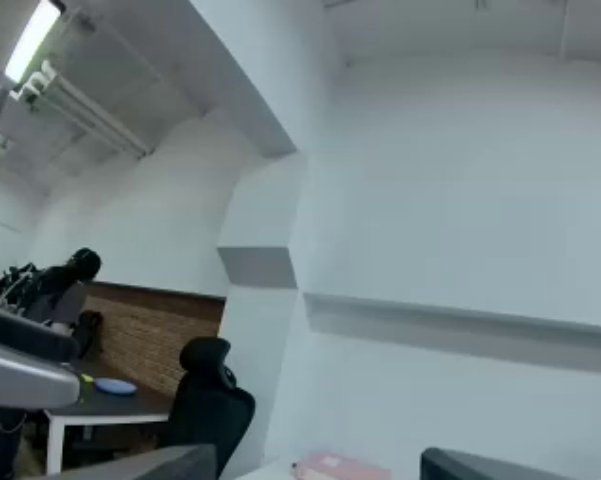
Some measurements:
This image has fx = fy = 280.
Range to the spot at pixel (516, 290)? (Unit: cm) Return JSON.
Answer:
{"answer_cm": 86.0}
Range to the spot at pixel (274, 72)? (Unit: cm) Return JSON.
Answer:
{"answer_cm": 123.8}
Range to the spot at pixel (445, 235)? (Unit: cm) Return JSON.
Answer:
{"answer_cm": 107.4}
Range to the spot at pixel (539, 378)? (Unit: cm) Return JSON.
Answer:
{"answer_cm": 80.0}
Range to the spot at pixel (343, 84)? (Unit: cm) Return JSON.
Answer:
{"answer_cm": 179.1}
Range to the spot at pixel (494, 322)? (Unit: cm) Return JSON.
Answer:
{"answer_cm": 97.7}
